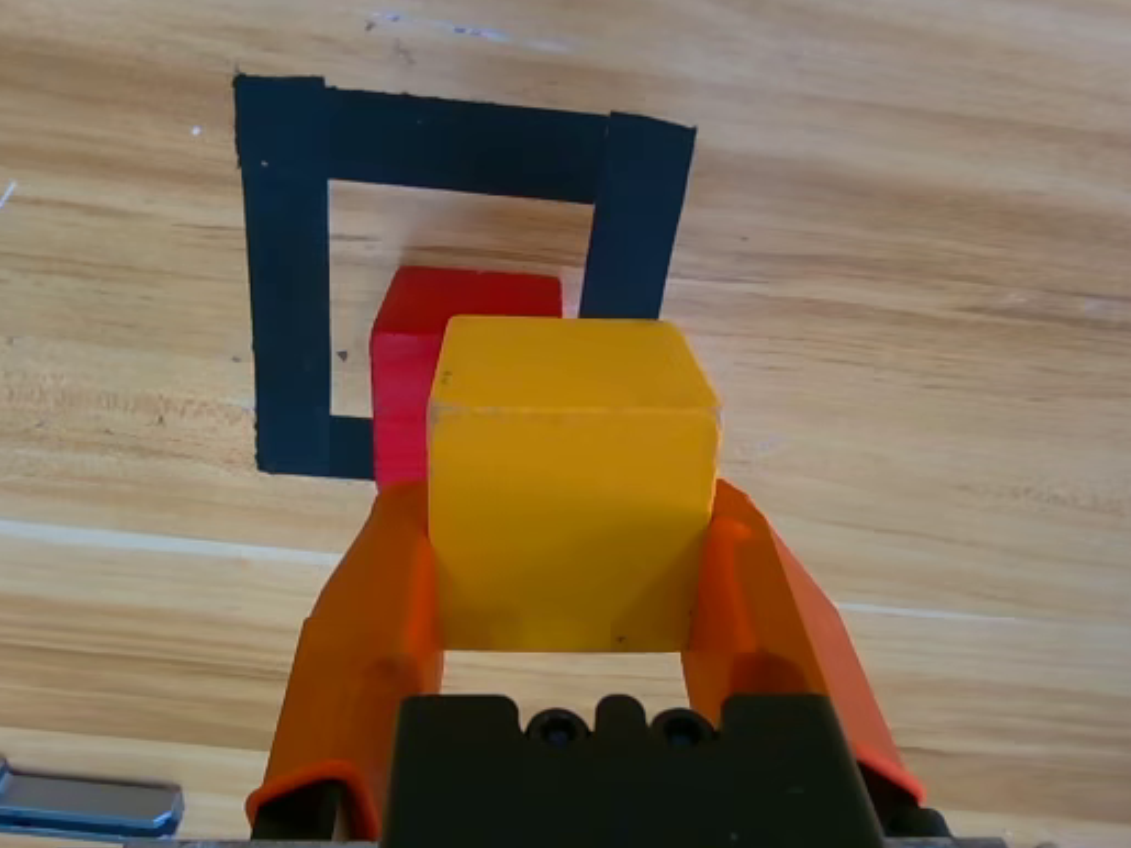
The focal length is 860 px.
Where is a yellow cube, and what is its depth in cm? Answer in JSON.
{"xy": [574, 429], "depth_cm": 11.7}
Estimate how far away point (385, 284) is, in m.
0.212
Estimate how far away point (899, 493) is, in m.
0.241
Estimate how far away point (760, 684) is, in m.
0.103
